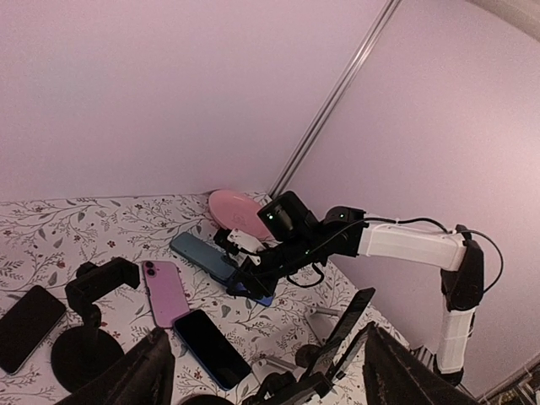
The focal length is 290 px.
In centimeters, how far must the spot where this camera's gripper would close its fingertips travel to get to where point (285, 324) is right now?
52.3

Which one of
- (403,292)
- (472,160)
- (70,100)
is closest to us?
(70,100)

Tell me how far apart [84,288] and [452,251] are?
481 mm

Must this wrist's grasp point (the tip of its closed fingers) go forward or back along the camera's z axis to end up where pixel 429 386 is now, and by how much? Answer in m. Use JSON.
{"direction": "back", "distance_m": 0.040}

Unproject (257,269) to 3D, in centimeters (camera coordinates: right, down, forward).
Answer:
(-1.7, 12.5, 49.8)

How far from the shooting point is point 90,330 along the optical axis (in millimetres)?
252

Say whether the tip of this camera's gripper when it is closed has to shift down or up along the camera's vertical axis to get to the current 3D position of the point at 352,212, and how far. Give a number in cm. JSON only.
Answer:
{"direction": "up", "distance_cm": 3.0}

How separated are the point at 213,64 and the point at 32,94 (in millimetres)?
367

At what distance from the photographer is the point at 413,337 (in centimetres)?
74.0

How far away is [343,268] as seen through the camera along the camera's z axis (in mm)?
895

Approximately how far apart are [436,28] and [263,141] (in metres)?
0.645

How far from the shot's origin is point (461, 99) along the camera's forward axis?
0.637 m

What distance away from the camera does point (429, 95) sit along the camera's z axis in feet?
2.284

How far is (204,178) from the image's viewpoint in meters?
0.785

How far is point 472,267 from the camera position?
14.45 inches

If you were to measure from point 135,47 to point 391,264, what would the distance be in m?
0.847

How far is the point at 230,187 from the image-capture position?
886 mm

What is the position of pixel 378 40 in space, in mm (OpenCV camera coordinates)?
(355, -506, 778)

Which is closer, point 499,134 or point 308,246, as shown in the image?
point 308,246

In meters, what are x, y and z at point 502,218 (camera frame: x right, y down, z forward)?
(0.618, 0.051, 0.582)

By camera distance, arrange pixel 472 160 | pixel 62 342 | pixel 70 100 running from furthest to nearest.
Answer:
pixel 472 160 → pixel 70 100 → pixel 62 342

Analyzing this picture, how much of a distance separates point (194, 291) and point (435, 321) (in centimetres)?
68.8

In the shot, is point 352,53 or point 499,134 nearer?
point 499,134

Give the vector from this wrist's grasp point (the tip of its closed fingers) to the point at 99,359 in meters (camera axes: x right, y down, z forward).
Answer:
(-0.232, 0.170, 0.215)

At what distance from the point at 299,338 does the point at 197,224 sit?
0.363 meters

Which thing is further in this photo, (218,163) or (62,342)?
(218,163)

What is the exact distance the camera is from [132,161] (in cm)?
58.9
